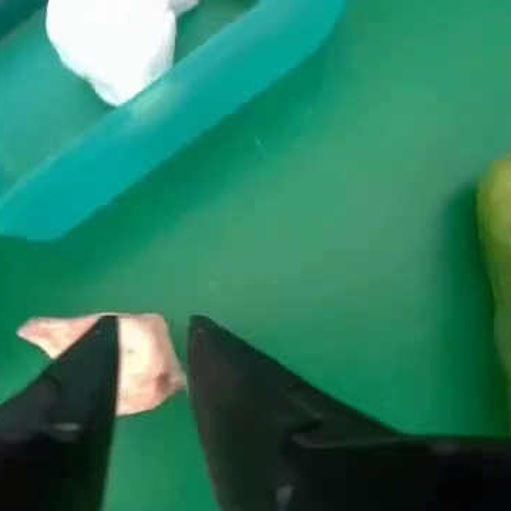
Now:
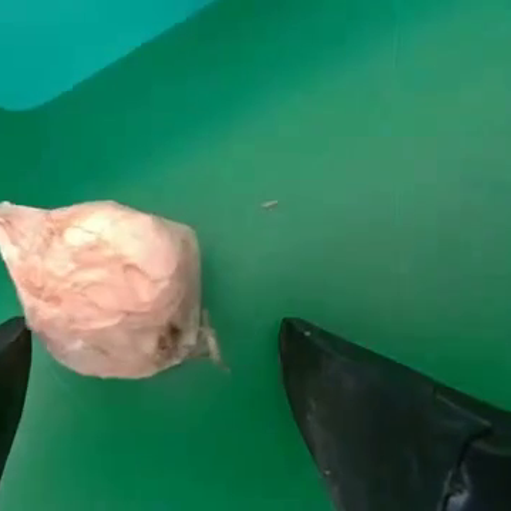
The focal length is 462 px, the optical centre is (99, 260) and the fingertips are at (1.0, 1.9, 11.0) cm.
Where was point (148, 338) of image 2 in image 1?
[150, 384]
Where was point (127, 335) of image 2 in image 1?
[137, 386]
